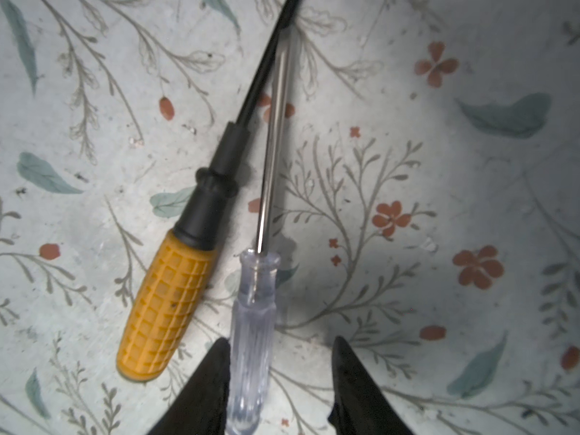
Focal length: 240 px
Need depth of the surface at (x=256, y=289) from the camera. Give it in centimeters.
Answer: I'd say 9.5 centimeters.
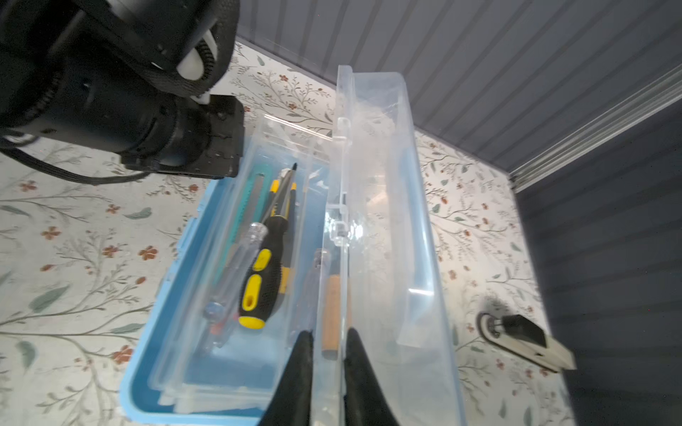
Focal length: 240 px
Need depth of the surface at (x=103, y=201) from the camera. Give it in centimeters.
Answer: I'd say 28.7 centimeters.
